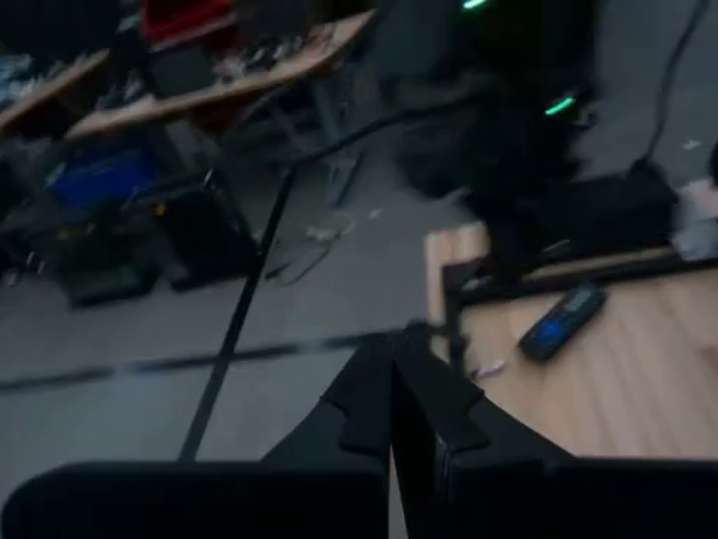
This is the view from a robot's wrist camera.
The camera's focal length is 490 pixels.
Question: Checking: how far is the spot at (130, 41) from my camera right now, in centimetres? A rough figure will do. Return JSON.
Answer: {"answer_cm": 321}

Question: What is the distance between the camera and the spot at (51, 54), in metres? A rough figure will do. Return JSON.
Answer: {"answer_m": 3.72}

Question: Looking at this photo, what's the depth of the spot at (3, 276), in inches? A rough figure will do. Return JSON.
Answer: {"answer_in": 126}

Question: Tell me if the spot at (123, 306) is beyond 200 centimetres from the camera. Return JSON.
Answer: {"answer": true}

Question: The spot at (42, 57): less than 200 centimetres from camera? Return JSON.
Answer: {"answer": false}

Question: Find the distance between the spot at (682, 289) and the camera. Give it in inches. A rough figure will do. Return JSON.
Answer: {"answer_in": 24}

